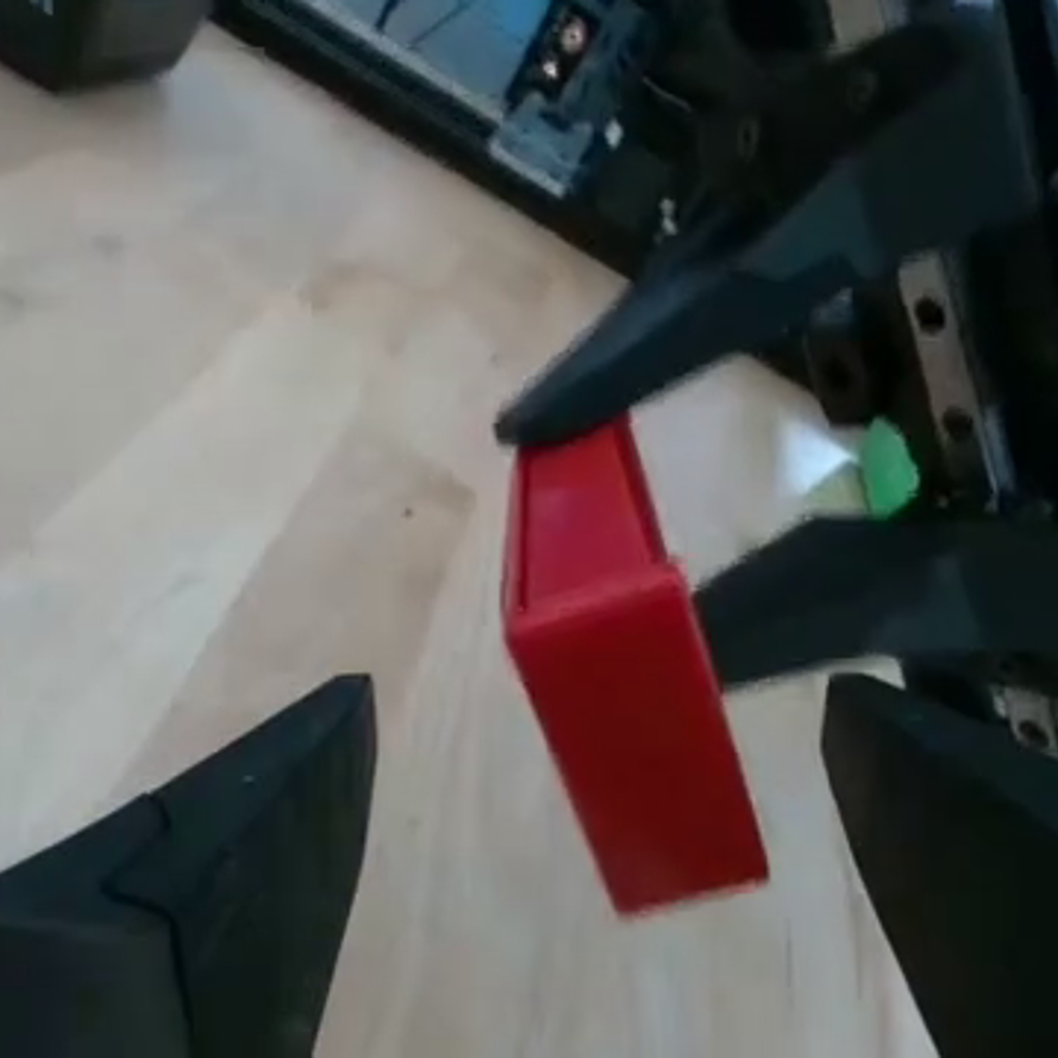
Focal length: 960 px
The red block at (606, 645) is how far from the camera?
0.072 m.
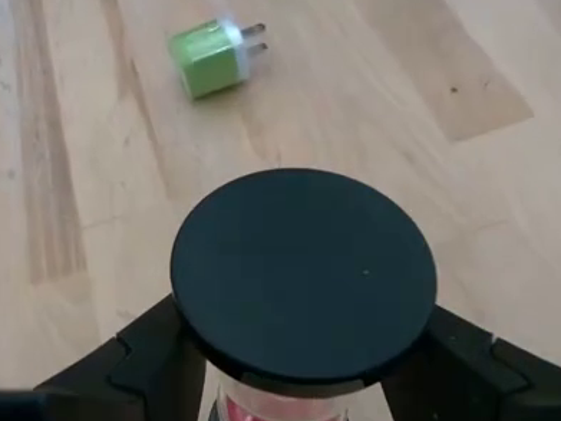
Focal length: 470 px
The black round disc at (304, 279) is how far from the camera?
0.081 m.
